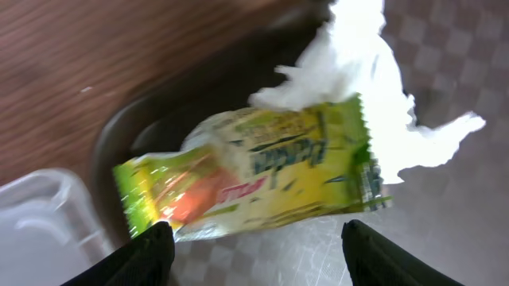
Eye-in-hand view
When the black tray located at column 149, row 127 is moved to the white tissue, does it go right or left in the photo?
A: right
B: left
A

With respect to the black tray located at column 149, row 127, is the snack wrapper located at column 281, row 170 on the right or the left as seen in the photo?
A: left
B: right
B

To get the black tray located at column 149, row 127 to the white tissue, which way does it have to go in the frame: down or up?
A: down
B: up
B

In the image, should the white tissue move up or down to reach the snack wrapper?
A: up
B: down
B

